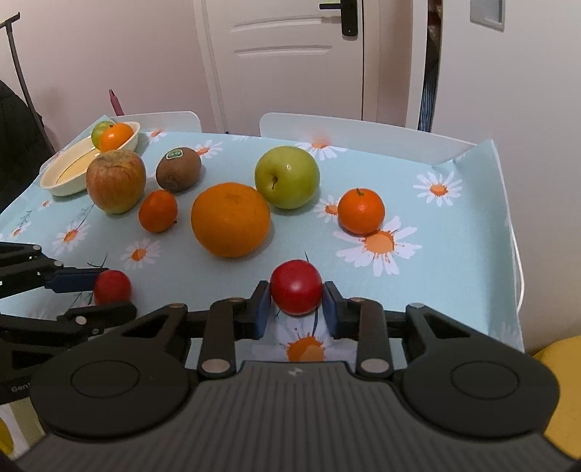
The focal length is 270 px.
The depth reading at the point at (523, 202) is 12.1 inches.
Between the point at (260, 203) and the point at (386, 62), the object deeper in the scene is the point at (386, 62).
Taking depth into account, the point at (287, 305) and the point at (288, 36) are 48.0 inches apart.
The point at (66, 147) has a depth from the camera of 14.5 inches.
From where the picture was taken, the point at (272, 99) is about 49.0 inches away.
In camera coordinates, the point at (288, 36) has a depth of 38.9 inches.
